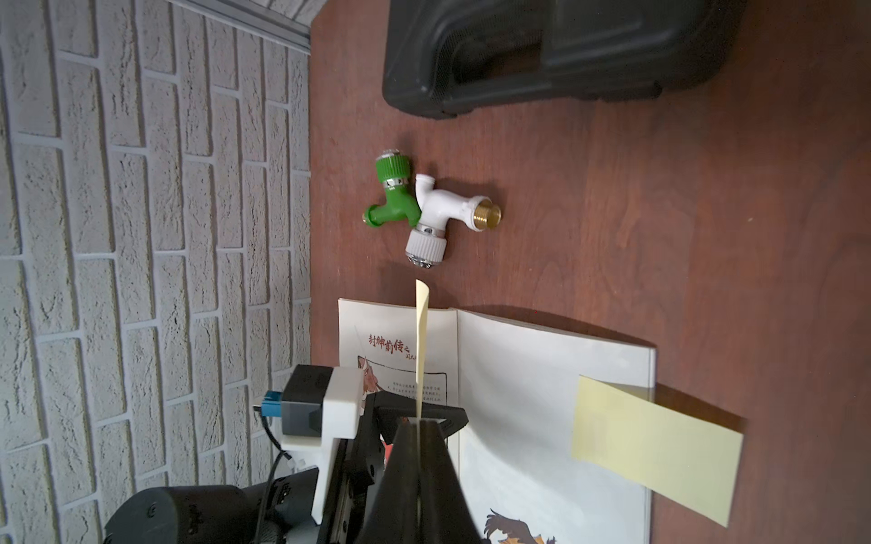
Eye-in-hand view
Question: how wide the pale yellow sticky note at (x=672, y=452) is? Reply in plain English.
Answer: Somewhere near 5.1 centimetres.

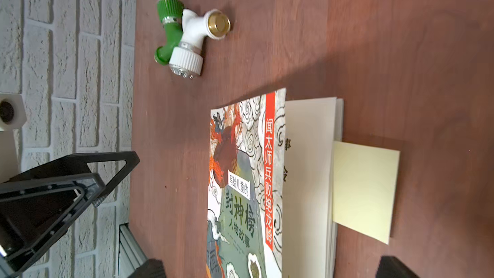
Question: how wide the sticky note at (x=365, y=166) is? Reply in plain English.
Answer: Somewhere near 3.9 centimetres.

